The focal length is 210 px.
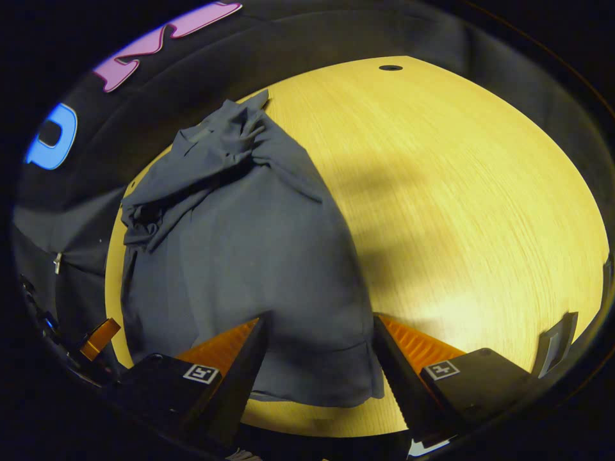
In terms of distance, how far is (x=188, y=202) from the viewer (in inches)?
10.43

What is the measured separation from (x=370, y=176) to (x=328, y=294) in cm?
12.9

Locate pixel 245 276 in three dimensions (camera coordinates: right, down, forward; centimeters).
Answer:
(-5.8, 4.9, 18.0)

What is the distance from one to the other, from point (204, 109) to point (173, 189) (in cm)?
38.6

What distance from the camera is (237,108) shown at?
1.236 ft

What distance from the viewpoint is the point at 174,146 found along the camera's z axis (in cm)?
42.0

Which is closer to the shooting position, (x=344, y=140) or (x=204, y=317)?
(x=204, y=317)

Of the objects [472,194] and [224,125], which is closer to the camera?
[472,194]

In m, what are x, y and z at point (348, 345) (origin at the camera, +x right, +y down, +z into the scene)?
(0.030, 0.096, 0.128)

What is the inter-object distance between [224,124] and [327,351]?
34.4 centimetres

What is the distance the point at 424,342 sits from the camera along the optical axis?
0.087 metres

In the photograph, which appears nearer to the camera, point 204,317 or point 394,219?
point 394,219

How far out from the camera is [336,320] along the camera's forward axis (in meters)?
0.138

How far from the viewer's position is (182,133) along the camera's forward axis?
0.433 m

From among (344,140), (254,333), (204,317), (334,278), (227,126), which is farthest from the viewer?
(227,126)

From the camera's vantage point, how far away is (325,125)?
0.812 feet

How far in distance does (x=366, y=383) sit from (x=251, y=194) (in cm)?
23.1

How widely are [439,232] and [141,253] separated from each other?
1.473ft

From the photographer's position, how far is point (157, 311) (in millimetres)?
224

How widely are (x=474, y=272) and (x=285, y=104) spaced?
41.3 cm

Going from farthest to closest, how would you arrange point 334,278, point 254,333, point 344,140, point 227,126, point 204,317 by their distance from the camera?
1. point 227,126
2. point 344,140
3. point 204,317
4. point 334,278
5. point 254,333

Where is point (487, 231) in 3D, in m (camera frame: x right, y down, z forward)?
(0.147, 0.000, 0.121)

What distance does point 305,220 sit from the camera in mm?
181
